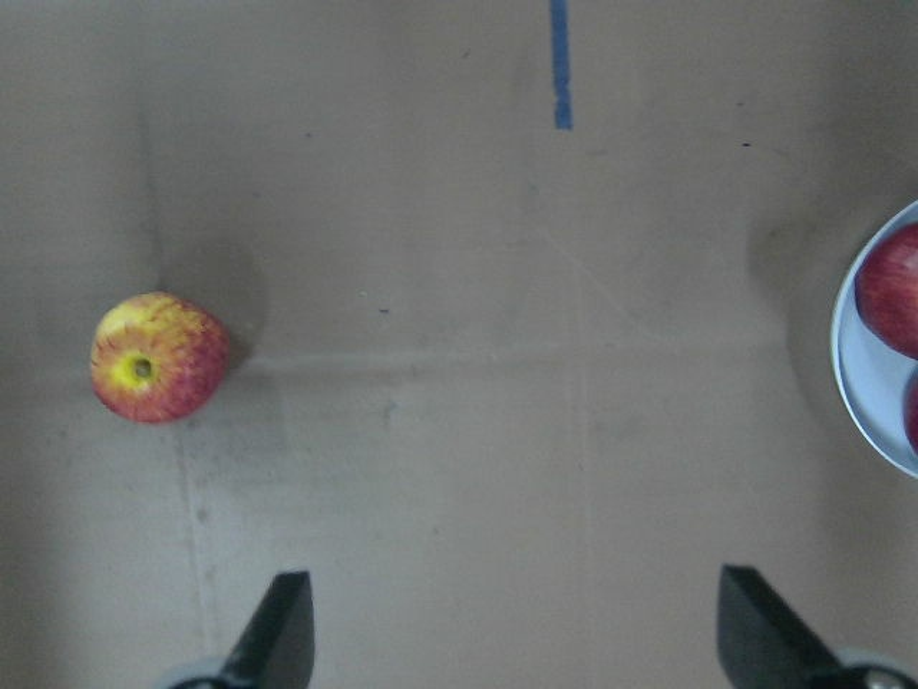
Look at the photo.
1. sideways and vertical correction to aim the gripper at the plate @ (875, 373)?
right 23.8 centimetres; up 1.6 centimetres
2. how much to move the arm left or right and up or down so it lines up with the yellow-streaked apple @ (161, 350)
left 17.1 centimetres; up 3.6 centimetres
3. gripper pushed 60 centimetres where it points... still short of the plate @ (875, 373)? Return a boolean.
false
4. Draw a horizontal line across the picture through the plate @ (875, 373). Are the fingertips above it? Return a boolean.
false
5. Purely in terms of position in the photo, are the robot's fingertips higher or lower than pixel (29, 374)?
lower
